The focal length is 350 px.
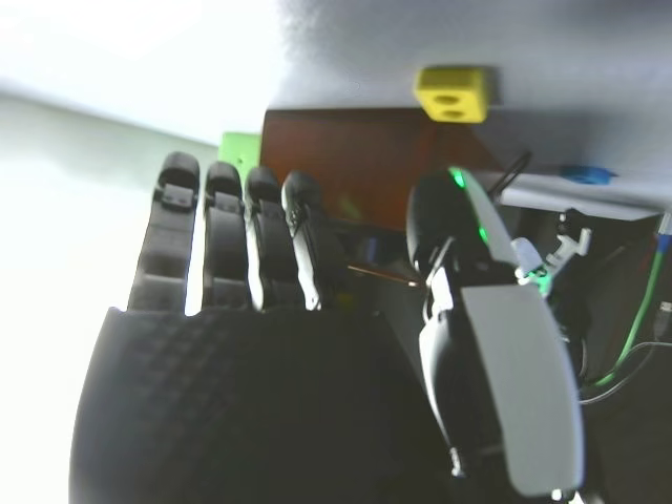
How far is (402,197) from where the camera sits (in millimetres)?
192

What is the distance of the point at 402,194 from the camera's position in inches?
7.56

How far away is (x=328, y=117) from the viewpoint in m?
0.214

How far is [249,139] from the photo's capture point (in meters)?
0.363

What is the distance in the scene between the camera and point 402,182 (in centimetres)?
19.1

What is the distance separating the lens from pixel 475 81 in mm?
128

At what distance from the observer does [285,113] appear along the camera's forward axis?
0.764 feet

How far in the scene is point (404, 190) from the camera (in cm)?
19.1

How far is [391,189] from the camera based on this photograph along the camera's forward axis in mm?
195

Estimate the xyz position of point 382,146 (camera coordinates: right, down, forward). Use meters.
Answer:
(0.020, -0.073, 0.196)
